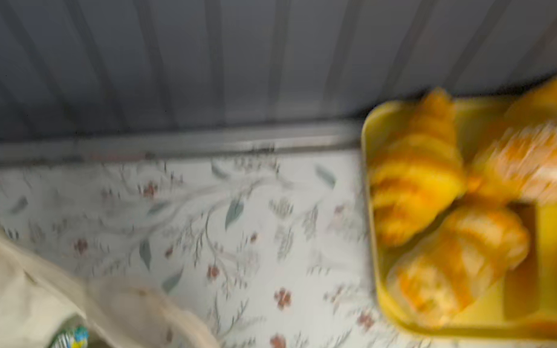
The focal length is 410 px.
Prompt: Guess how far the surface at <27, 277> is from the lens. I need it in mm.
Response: It's 153 mm away.

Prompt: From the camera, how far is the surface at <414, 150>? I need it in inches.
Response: I'd estimate 16.0 in.

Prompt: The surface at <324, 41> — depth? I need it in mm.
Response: Looks like 397 mm.

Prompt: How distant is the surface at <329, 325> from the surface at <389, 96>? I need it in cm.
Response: I get 23.1 cm.

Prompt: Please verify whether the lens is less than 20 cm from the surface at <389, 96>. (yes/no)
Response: No.

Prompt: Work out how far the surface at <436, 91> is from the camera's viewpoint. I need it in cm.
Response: The surface at <436, 91> sits about 47.5 cm away.

